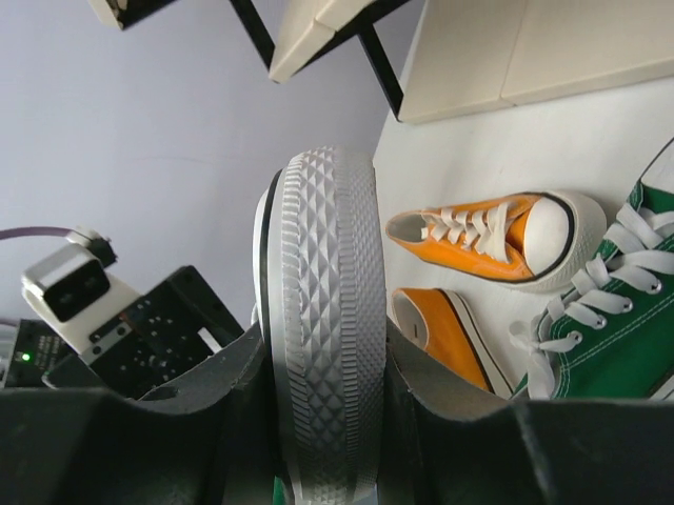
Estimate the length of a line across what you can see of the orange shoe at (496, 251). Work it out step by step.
Actual size ≈ 7.4 cm
Edge pixels: (495, 199), (498, 281)
Apparent size = sqrt((498 - 495)^2 + (281 - 199)^2) = 82 px
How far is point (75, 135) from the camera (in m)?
0.67
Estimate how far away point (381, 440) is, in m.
0.08
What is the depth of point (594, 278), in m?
0.25
